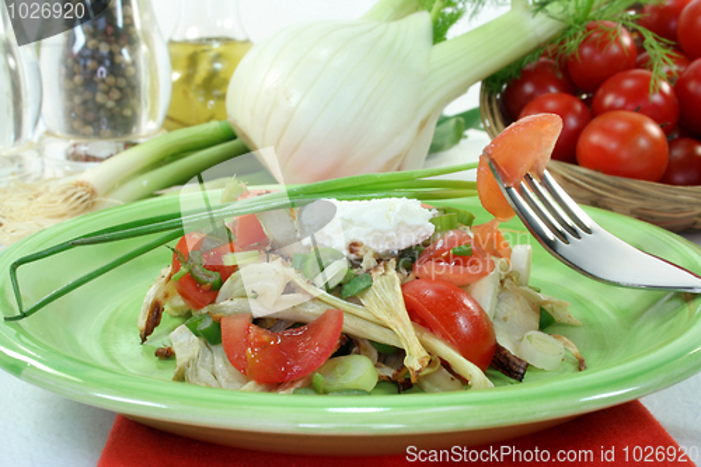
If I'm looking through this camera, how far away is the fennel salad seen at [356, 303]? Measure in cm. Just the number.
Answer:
32.7
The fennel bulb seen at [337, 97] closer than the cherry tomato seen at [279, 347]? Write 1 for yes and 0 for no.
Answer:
0
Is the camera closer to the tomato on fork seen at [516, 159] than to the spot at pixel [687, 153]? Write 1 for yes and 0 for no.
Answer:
1
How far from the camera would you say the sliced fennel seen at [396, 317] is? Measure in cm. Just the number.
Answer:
30.8
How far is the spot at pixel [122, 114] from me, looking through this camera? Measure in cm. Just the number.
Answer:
58.9
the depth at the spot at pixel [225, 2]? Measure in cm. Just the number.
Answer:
68.1
